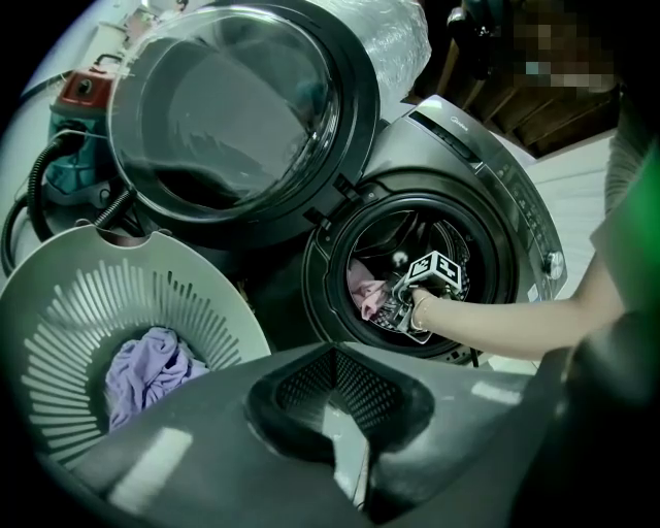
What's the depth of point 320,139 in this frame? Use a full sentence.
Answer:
The camera is separated from point 320,139 by 13.6 cm.
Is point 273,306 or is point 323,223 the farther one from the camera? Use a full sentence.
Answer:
Between point 323,223 and point 273,306, the one that lies farther from the camera is point 273,306.
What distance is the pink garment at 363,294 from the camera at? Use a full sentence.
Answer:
Along the camera's viewing axis, the pink garment at 363,294 is 42.1 cm out.
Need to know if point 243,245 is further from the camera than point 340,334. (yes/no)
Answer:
no
